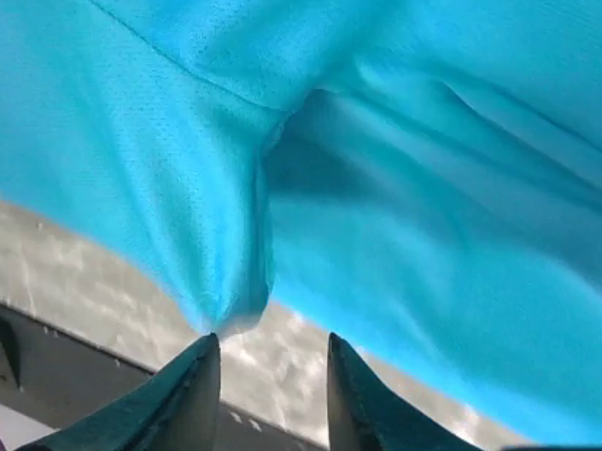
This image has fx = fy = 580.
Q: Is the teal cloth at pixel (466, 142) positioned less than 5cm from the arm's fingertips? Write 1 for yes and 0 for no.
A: 0
